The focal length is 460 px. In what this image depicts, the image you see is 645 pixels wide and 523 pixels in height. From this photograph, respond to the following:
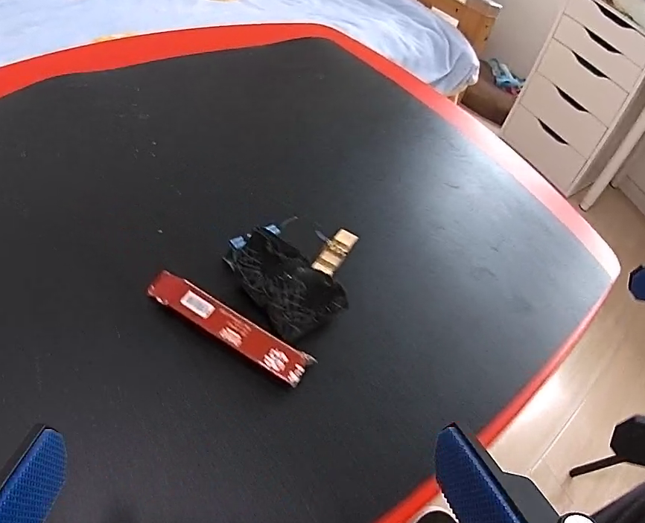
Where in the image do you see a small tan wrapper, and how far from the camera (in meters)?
(335, 252), 0.287 meters

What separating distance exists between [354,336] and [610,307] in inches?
49.29

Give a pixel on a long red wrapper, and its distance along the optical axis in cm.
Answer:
(229, 337), 22.0 cm

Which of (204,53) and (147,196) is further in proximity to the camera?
(204,53)

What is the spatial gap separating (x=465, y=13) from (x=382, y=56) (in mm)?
519

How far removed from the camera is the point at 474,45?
3.063 ft

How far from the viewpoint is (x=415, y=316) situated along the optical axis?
28.1cm

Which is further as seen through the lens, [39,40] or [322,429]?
[39,40]

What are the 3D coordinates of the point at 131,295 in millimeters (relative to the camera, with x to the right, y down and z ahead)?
(-104, 18, 235)

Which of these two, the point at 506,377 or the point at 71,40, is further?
the point at 71,40

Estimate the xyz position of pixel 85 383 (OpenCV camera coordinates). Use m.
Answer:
(-0.114, 0.058, 0.195)

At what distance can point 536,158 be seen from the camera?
5.030 feet

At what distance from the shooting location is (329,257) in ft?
0.93

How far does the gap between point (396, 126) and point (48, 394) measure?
15.00 inches

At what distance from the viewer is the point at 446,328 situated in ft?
0.92

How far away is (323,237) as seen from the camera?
30.4cm

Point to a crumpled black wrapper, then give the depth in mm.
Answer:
[289,286], 234 mm

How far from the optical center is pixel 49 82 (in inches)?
14.03

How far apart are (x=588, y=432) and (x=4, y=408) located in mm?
1066

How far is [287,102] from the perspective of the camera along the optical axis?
41.6cm
